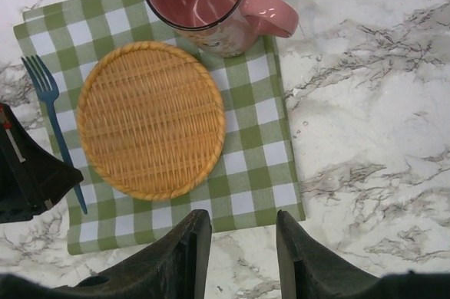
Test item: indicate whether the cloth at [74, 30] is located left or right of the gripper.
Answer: Easy: left.
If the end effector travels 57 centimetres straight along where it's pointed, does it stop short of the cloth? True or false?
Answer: false
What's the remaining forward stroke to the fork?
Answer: 27.2 centimetres in the pointing direction.
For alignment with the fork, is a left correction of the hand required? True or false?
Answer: true
